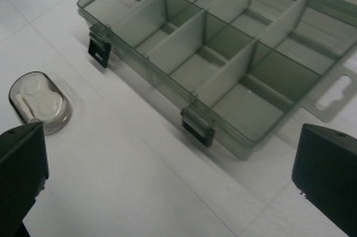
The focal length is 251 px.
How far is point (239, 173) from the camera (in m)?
0.176
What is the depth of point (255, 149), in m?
0.148
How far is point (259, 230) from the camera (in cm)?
15.8
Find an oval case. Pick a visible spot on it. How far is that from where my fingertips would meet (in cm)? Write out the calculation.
Where the fingertips would meet: at (165, 132), depth ≈ 11.2 cm
Oval case: at (40, 103), depth ≈ 21.4 cm
Forward = object depth − fingertip depth = 21.4 − 11.2 = 10.2 cm
Right of the fingertips ≈ -9.9 cm
Down from the fingertips ≈ -2.0 cm
Distance = √(forward² + right² + down²) = √(10.2² + (-9.9)² + (-2.0)²) = 14.4 cm
